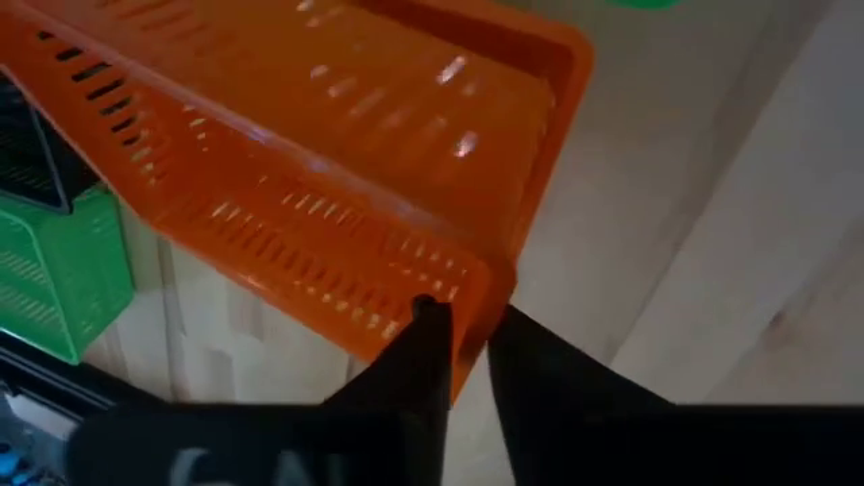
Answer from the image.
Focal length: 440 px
[request] Whether the black basket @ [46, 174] is to the gripper's right.
[reply] Nope.
[request] Along the gripper's forward direction, how far do the fingertips have left to the black basket? Roughly is fine.
[reply] 0.13 meters.
